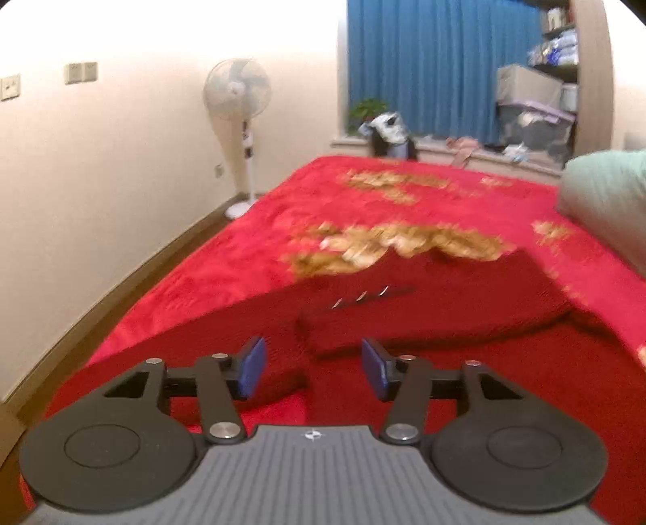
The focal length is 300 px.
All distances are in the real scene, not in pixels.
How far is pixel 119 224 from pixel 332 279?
121.9 centimetres

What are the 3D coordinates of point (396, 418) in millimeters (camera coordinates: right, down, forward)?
(20, 36, 65)

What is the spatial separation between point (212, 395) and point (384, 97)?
2735 millimetres

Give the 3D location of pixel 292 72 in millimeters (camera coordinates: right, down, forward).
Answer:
(-147, -1321, 1702)

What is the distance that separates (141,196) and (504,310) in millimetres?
1522

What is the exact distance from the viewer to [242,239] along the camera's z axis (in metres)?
0.622

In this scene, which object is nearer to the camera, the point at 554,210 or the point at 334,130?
the point at 554,210

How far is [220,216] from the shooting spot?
2.055m

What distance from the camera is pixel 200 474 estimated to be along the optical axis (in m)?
0.045

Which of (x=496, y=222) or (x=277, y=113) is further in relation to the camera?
(x=277, y=113)

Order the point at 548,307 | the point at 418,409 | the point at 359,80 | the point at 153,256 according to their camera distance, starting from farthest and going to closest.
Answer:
the point at 359,80
the point at 153,256
the point at 548,307
the point at 418,409

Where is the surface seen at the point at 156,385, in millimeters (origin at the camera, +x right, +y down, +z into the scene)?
(-47, 34, 76)

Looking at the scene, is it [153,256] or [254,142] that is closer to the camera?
[153,256]

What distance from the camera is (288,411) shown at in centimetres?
27.1

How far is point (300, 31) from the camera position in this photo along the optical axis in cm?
154.8

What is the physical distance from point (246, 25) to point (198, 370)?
7.549ft

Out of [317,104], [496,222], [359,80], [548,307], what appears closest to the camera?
[548,307]

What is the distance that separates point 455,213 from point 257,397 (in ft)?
2.459

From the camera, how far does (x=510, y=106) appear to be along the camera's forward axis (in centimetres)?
174.9

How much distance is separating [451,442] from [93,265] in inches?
55.80

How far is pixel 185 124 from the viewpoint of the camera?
4.930ft

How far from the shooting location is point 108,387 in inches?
2.73

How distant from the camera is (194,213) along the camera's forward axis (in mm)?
1768
